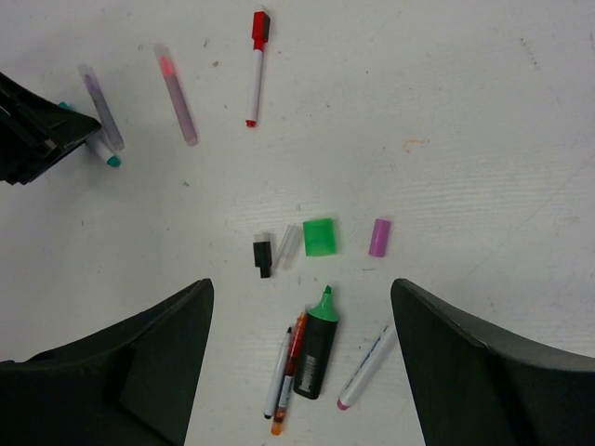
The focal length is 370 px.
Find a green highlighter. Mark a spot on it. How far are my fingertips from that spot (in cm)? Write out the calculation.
Where the fingertips would meet: at (301, 272), depth ≈ 14.9 cm
Green highlighter: at (321, 318), depth ≈ 30.5 cm
Forward = object depth − fingertip depth = 30.5 − 14.9 = 15.6 cm
Right of the fingertips ≈ 1.5 cm
Down from the fingertips ≈ 5.7 cm
Total distance = √(forward² + right² + down²) = √(15.6² + 1.5² + 5.7²) = 16.7 cm
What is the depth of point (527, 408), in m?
0.060
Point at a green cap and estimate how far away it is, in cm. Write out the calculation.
Location: (319, 231)
Edges: (317, 219), (321, 254)
Size in the image = √((321 − 317)² + (254 − 219)²) = 35 px
True size ≈ 3.0 cm
Distance = focal length × true size ÷ size in the image = 370 × 3.0 ÷ 35 = 31.7 cm
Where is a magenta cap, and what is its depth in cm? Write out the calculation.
Location: (378, 242)
Edges: (376, 255), (383, 219)
Size in the image = √((383 − 376)² + (255 − 219)²) = 37 px
True size ≈ 3.0 cm
Distance = focal length × true size ÷ size in the image = 370 × 3.0 ÷ 37 = 30.0 cm
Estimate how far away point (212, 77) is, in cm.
36.9
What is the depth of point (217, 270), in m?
0.363
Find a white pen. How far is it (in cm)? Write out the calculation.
Location: (280, 366)
Edges: (267, 418), (290, 327)
Size in the image = √((290 − 267)² + (418 − 327)²) = 94 px
True size ≈ 8.7 cm
Distance = focal length × true size ÷ size in the image = 370 × 8.7 ÷ 94 = 34.2 cm
